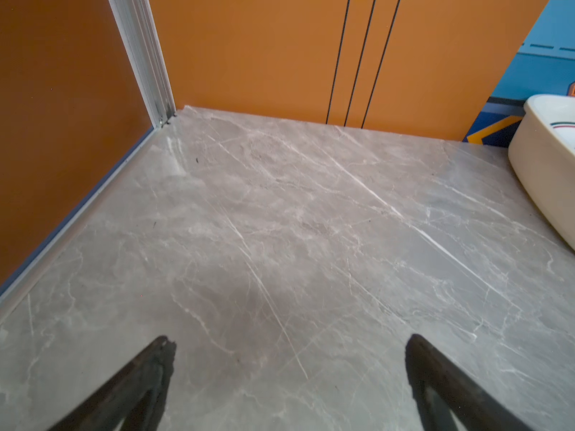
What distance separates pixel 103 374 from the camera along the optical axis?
0.644ft

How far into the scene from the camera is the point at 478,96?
0.425m

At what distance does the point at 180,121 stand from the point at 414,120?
1.475 feet

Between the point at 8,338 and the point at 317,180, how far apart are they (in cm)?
35.7

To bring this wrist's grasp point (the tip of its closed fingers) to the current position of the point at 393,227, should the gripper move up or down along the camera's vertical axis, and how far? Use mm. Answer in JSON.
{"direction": "up", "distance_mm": 35}

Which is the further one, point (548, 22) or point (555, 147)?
point (548, 22)

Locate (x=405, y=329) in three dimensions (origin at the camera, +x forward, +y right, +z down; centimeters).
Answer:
(23.4, 11.4, 10.4)

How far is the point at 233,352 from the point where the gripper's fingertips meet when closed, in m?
0.140

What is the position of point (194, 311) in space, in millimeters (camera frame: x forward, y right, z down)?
(231, -88, 85)

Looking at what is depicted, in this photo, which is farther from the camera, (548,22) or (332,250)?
(548,22)

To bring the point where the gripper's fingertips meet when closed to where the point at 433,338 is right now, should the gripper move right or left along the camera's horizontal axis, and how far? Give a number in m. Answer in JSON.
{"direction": "right", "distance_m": 0.140}

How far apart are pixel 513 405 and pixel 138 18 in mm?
650

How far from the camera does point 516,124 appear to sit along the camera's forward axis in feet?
1.475

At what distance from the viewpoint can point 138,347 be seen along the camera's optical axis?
21.0 cm

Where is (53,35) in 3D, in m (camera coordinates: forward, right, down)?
(0.282, -0.274, -0.198)

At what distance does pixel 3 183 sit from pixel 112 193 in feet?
0.311

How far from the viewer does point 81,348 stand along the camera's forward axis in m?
0.207

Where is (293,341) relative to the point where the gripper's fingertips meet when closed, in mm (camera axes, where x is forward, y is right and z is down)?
(125, 5, 57)

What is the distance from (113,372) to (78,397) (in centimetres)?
2.4

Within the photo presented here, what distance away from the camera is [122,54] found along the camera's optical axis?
39.2 centimetres

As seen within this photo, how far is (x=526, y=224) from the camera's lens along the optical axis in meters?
0.334

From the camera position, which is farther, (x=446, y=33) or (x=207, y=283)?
(x=446, y=33)

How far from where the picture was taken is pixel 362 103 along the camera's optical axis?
459 mm

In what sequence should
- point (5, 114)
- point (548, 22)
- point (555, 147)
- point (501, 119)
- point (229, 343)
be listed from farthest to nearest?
point (501, 119) → point (548, 22) → point (555, 147) → point (5, 114) → point (229, 343)

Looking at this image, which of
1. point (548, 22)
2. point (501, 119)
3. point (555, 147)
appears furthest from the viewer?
point (501, 119)

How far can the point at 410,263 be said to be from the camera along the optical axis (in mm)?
283

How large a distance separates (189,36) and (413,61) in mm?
387
